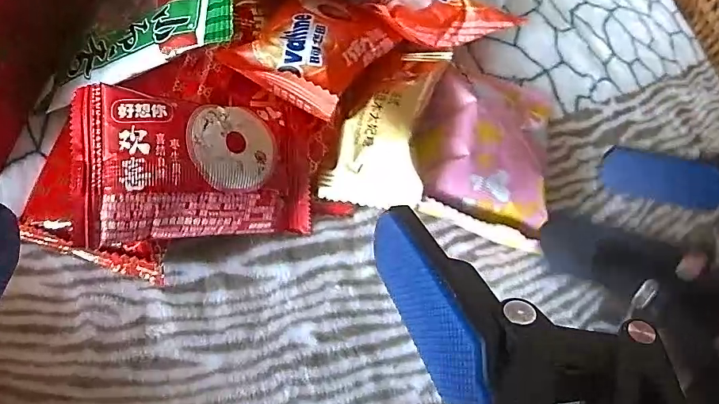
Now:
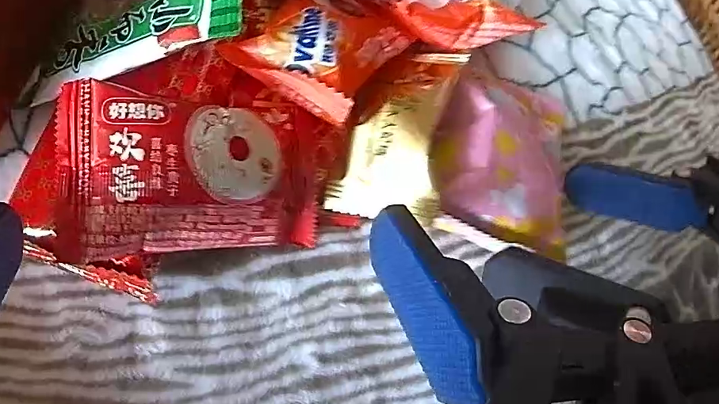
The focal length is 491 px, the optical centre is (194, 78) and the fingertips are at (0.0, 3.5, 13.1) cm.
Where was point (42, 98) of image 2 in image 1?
[57, 104]
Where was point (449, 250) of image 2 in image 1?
[442, 239]
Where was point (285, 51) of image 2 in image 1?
[277, 54]
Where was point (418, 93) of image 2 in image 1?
[402, 89]
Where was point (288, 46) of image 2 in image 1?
[279, 49]
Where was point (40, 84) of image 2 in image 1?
[55, 91]
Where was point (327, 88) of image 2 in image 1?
[315, 86]
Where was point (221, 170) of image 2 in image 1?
[220, 162]
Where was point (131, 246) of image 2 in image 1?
[140, 232]
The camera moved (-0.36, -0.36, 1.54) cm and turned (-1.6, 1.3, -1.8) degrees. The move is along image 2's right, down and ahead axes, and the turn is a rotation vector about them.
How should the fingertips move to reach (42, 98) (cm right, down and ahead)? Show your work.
In image 1: (57, 104)
Lens distortion: small
With the camera's turn undone = (57, 104) rotated by (1.6, -1.3, 1.8) degrees = (45, 86)
Shift in y = 86 - 98 = -12 px
Pixels from centre = 86 - 78 = 8 px
Depth = (focal length · move down - pixels from centre · move ahead) / shift = (491 · (-0.36) - 8 · 1.54) / (-12) = (-176.76 - 12.32) / (-12) = -189.08 / (-12) = 15.8 cm
Right of the camera ≈ -5.1 cm
Down from the camera ≈ 0.7 cm
Offset = (right, down, depth) - fingertips = (-5.1, 0.7, 15.8) - (0.0, 3.5, 13.1) = (-5.1, -2.8, 2.7) cm
Between the fingers? no
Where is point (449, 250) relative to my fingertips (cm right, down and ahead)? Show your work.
In image 1: (442, 239)
Lens distortion: too large to triangulate
Estimated depth ≈ 14.4 cm
Right of the camera ≈ 8.7 cm
Down from the camera ≈ 5.9 cm
Offset = (right, down, depth) - fingertips = (8.7, 5.9, 14.4) - (0.0, 3.5, 13.1) = (8.7, 2.4, 1.3) cm
Between the fingers? no
